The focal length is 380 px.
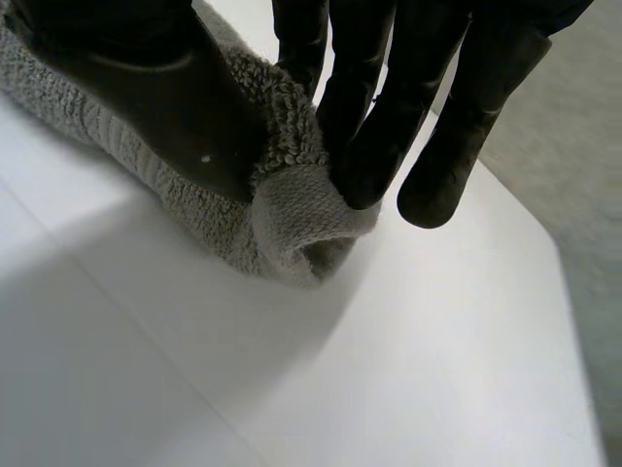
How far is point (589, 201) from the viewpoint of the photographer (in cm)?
52.3

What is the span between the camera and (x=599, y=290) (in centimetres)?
56.2

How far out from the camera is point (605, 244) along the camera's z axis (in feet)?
1.754

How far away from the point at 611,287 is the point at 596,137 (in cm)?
22.4

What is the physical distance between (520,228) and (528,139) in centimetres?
13.2

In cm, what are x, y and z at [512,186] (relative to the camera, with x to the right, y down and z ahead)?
(30.1, -6.4, 55.8)

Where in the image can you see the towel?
[293,215]

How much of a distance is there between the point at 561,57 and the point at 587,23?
1.60 inches

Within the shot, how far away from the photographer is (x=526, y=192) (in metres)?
0.554

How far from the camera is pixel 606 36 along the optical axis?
17.67 inches

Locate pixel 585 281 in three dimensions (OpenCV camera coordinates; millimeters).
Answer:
(413, 76, 564)

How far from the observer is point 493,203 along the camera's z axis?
486 millimetres

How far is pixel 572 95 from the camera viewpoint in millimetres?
485

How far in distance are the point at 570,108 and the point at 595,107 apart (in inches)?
1.01

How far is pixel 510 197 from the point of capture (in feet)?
1.753
